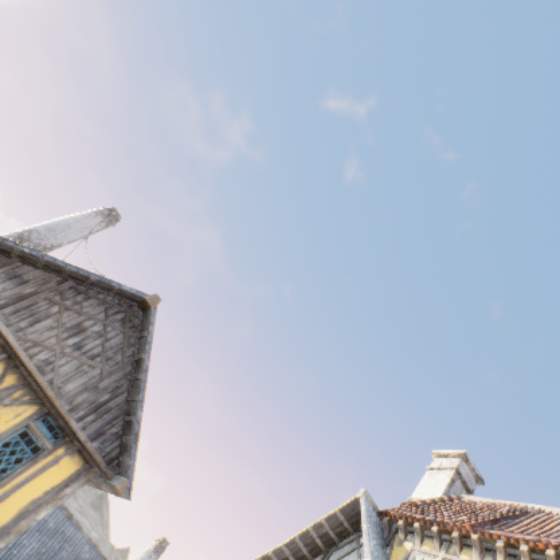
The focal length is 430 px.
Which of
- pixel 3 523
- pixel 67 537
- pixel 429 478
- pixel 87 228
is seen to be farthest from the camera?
pixel 67 537

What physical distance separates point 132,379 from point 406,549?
7844 millimetres

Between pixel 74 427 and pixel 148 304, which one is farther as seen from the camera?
pixel 148 304

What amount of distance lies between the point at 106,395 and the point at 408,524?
26.3 feet

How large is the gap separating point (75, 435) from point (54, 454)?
551 millimetres

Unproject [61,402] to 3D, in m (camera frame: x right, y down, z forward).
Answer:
(-4.74, 2.78, 9.90)

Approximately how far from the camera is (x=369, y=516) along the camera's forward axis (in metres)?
10.1

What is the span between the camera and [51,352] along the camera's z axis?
10.1 meters

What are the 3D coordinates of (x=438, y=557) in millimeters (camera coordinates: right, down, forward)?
(3615, 6340, 8782)

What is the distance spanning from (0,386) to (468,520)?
10.7 m

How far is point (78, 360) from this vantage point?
34.0ft

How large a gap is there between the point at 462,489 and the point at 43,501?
40.0 ft

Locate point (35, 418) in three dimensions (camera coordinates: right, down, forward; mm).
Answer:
(-5218, 3088, 9780)

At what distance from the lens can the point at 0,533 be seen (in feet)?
29.1

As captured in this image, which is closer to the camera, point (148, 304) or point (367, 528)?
point (367, 528)

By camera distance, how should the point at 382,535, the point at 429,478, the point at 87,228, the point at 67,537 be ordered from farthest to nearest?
the point at 67,537, the point at 87,228, the point at 429,478, the point at 382,535

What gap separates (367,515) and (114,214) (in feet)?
45.4

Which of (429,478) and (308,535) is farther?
(429,478)

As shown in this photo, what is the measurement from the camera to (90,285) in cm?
1092

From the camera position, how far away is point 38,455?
9.64m

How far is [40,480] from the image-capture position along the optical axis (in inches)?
375

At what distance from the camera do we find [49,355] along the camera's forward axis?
1007 centimetres

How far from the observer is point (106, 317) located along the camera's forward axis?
1099 cm
